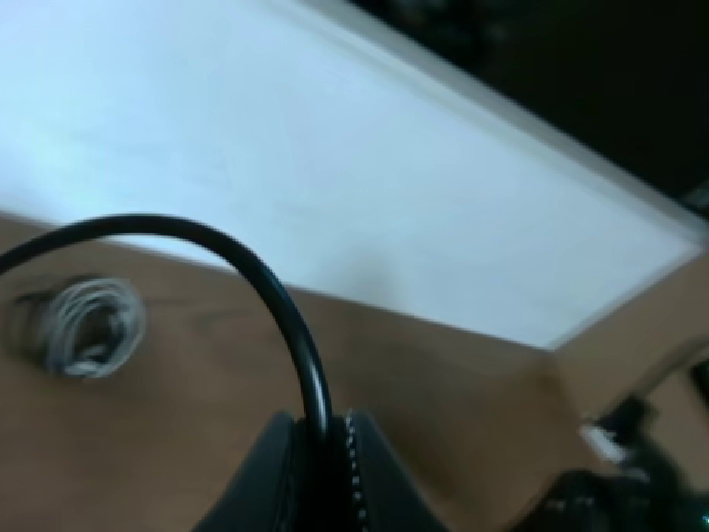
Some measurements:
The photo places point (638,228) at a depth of 81.9 centimetres.
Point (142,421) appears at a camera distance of 48.5 centimetres.
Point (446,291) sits 83.7 centimetres from the camera.
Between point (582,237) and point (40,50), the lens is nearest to point (40,50).
